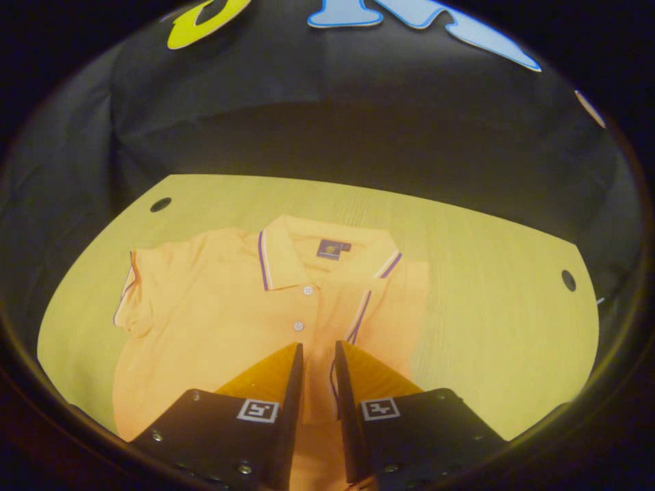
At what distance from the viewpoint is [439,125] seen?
0.851 ft

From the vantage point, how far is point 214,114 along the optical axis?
325mm

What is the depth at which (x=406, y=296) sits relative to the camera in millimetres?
217

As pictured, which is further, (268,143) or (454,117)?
(268,143)

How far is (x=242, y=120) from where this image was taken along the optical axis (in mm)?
336

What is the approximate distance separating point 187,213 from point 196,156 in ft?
0.66

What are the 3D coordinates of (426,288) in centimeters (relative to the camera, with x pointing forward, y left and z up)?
(22.8, -11.4, -5.4)

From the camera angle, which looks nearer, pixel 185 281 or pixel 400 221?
pixel 185 281

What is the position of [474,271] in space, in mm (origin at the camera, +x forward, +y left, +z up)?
(259, -210, -41)

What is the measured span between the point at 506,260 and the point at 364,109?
0.36 meters

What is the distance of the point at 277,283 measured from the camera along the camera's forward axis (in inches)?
9.16

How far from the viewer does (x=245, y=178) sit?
45.8 cm

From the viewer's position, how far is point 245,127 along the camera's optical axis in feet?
1.14

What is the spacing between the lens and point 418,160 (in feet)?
1.08

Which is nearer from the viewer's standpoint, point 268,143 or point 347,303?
point 347,303

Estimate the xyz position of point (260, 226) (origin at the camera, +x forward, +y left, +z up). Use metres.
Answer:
(0.324, 0.103, 0.034)

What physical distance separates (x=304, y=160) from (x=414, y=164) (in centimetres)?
20.7

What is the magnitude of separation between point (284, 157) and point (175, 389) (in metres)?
0.45

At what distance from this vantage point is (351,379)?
0.304ft

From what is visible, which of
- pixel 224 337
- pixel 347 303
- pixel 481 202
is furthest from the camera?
pixel 481 202

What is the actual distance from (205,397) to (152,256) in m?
0.31

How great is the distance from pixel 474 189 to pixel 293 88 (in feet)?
1.24

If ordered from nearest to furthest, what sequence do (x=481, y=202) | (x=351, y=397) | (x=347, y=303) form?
1. (x=351, y=397)
2. (x=347, y=303)
3. (x=481, y=202)
